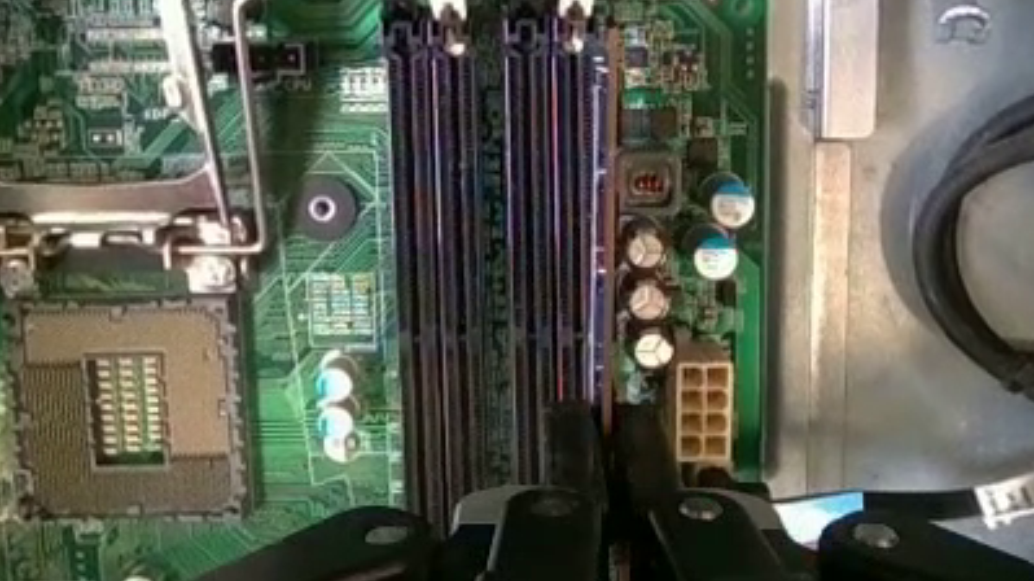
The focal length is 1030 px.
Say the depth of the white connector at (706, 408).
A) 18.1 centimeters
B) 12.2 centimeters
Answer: A) 18.1 centimeters
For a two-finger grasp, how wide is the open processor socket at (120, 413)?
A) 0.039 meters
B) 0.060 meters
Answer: A) 0.039 meters
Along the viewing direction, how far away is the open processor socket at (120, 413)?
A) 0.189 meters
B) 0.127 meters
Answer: A) 0.189 meters
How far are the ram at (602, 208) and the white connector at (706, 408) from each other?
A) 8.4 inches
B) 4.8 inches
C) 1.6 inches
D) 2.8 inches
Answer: C) 1.6 inches
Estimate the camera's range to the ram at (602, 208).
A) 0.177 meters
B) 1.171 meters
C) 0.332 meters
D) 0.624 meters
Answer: A) 0.177 meters
